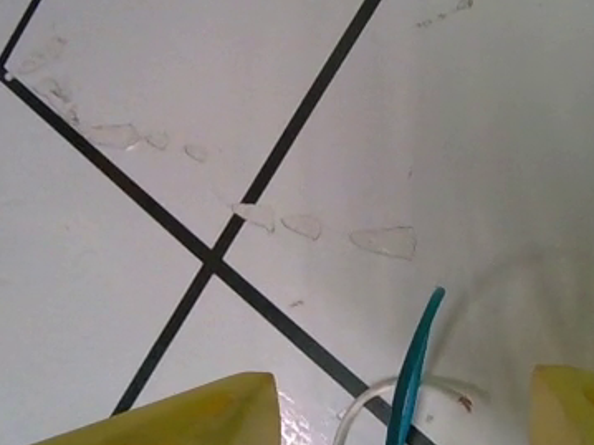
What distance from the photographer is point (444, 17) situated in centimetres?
13.7

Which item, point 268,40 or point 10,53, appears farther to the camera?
point 10,53

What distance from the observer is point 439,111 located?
13.7 cm

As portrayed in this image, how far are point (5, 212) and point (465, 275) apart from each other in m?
0.136

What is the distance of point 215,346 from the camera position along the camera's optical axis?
16.1 centimetres

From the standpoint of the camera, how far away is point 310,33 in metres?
0.154

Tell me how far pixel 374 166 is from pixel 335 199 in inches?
0.47

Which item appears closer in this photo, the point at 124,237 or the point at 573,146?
the point at 573,146

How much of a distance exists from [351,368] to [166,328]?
0.051 metres

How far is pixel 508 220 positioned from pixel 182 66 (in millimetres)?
94

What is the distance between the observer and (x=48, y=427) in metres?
0.186

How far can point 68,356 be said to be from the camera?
7.24 inches

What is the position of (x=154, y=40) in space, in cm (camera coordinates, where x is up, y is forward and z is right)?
(4.9, 17.8, -3.8)

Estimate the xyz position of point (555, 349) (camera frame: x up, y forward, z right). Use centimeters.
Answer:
(-2.5, 12.3, 5.0)

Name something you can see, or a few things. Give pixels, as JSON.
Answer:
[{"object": "cables", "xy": [409, 396]}]

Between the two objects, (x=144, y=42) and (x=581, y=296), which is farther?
(x=144, y=42)

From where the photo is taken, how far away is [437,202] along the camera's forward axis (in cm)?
13.6

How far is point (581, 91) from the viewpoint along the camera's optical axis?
0.122 m
